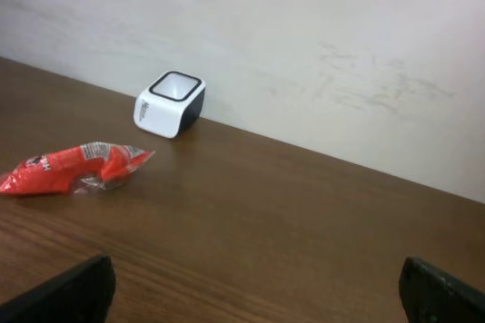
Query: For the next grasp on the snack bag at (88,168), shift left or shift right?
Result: Left
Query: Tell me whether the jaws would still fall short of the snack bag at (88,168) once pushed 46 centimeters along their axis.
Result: No
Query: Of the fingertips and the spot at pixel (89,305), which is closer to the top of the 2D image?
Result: The fingertips
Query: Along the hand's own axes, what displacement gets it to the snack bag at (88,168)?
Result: Left: 19.2 centimeters / down: 7.3 centimeters / forward: 22.7 centimeters
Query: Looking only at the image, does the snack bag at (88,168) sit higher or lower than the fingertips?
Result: Higher
